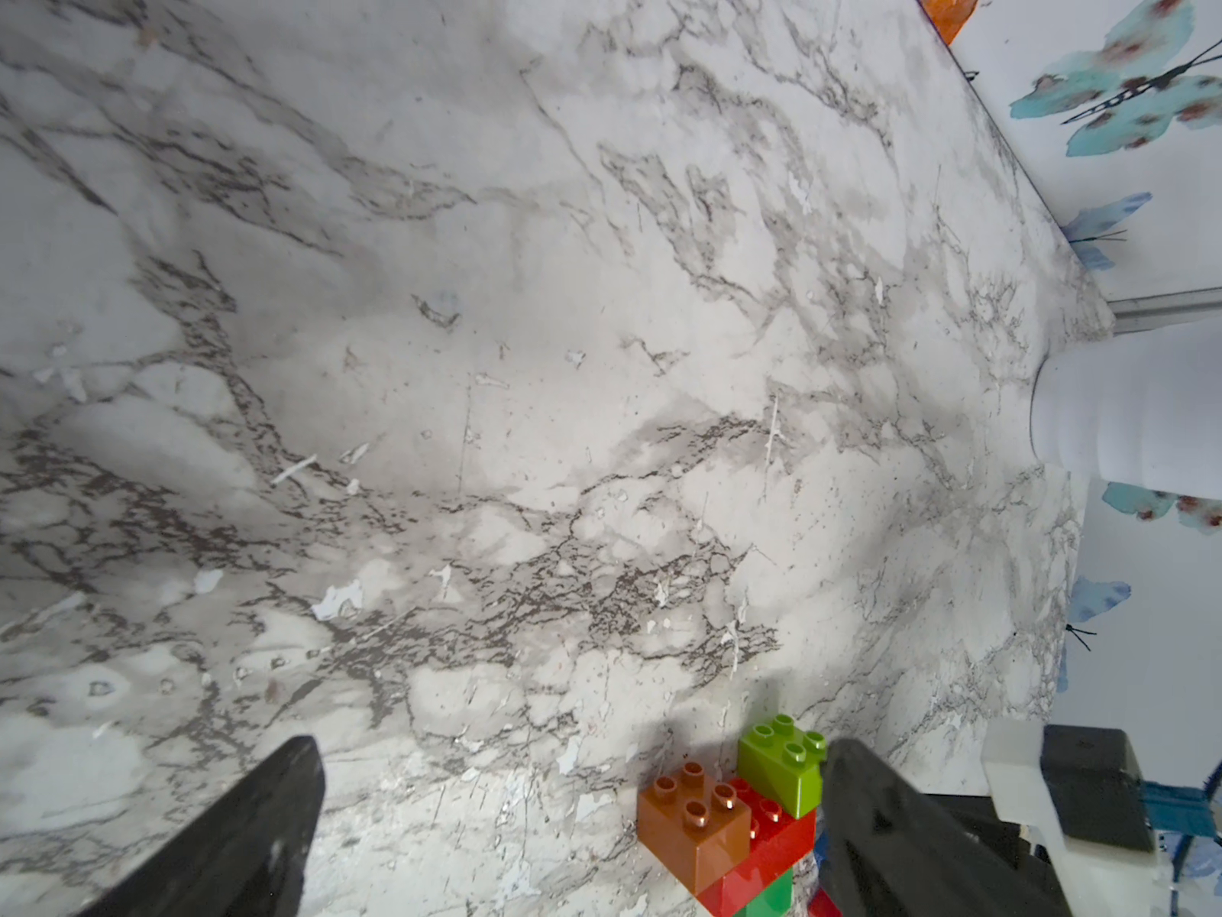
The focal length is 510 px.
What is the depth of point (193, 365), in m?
0.120
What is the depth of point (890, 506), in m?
0.312
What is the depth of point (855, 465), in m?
0.284
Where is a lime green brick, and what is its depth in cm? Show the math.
Position in the image: (783, 756)
Edge pixels: (763, 794), (808, 732)
Span in pixels = √((808 − 763)² + (794 − 732)²) = 77 px
Real span ≈ 3.4 cm
Depth = focal length × real span / span in pixels = 510 × 3.4 / 77 = 22.5 cm
